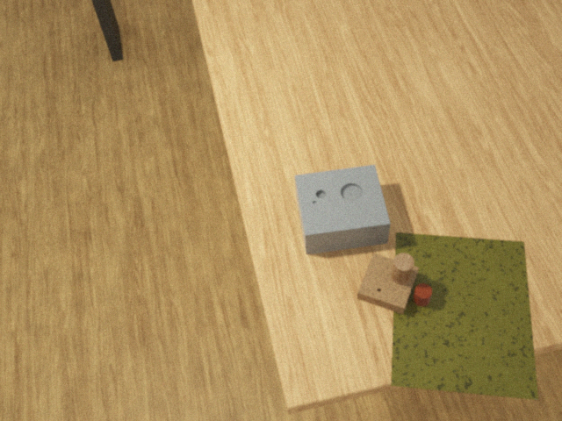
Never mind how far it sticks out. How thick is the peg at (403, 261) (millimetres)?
33
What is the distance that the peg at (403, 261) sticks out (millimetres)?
50
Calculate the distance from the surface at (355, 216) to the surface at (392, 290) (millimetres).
143
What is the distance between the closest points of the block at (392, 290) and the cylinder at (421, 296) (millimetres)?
6
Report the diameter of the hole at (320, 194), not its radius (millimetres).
18
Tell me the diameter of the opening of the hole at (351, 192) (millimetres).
40
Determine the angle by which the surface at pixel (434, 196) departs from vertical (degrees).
90
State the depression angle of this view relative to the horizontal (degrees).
56
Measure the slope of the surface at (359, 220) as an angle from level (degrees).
0
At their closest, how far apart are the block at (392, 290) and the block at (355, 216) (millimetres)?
28
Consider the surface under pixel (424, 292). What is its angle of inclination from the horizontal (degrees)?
1
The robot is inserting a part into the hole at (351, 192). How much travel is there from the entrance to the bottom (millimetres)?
8
